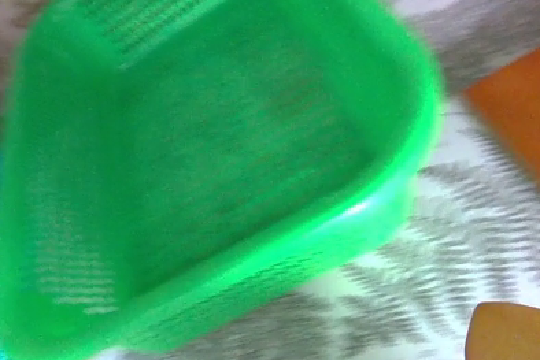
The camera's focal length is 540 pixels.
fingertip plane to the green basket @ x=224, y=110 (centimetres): 32.7
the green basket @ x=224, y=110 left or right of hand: right
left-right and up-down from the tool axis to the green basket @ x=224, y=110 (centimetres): 2.4 right, 9.5 down
